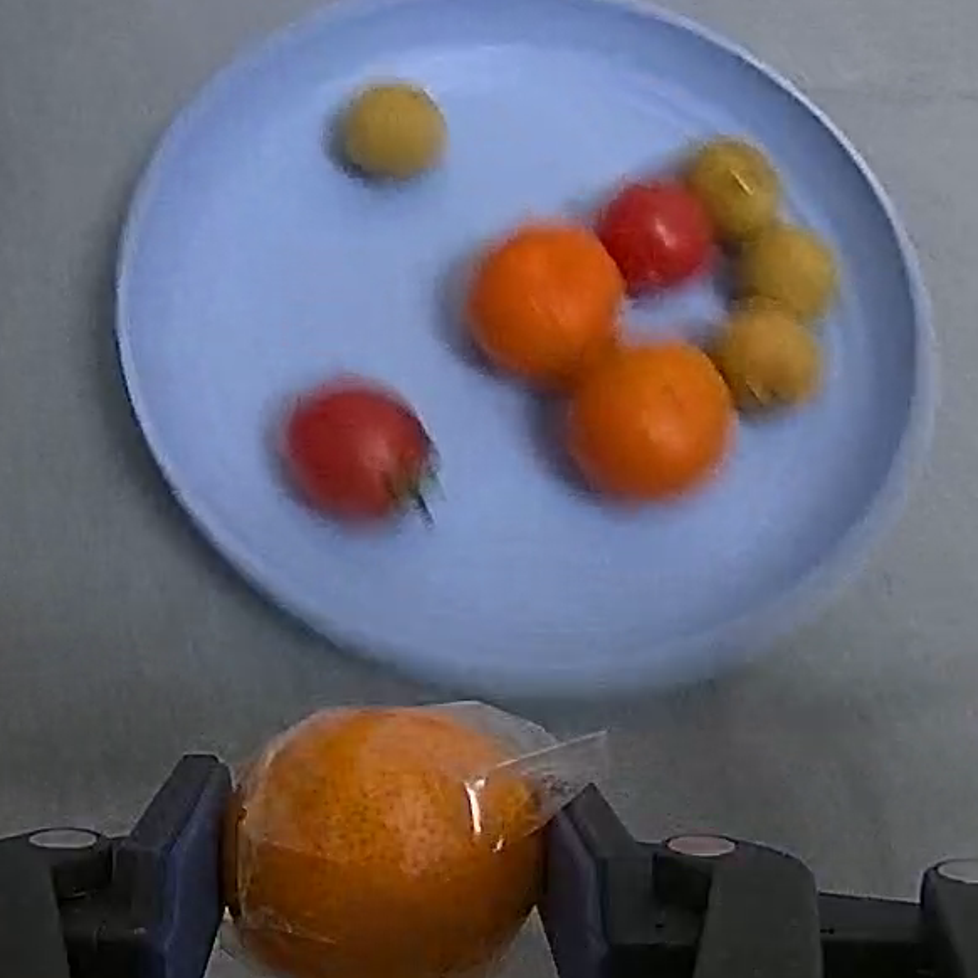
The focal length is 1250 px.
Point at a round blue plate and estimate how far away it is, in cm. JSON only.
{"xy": [762, 605], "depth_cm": 26.3}
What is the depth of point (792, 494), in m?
0.281
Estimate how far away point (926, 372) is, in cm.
27.5
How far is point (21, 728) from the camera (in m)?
0.266
